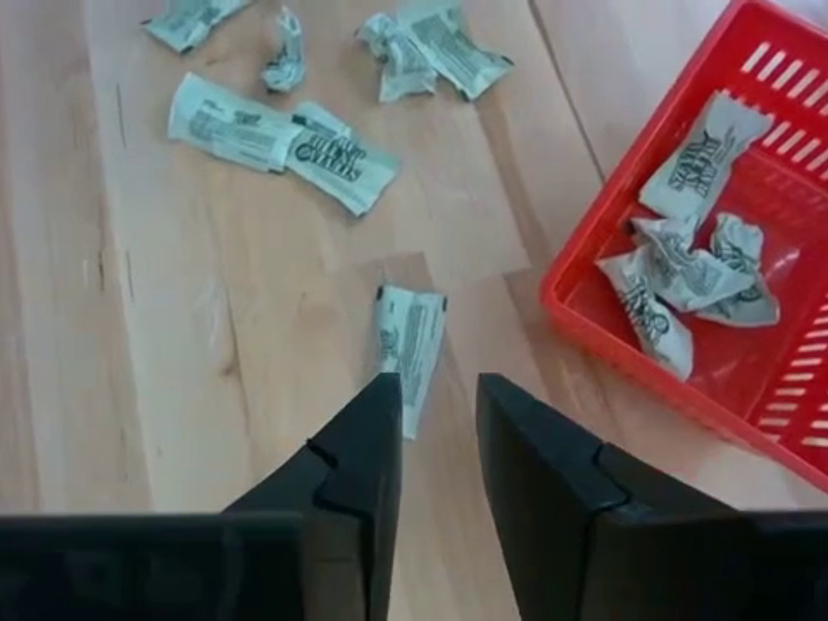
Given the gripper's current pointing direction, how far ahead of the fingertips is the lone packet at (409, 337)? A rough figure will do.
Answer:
About 0.12 metres.
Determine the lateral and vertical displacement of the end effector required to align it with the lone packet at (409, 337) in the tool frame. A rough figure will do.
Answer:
0.01 metres left and 0.04 metres down.
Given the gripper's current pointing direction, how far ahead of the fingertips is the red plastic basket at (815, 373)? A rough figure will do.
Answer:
About 0.09 metres.
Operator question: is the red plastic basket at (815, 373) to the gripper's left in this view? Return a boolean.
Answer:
false
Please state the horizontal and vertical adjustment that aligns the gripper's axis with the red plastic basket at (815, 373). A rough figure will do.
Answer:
0.15 metres right and 0.04 metres down.
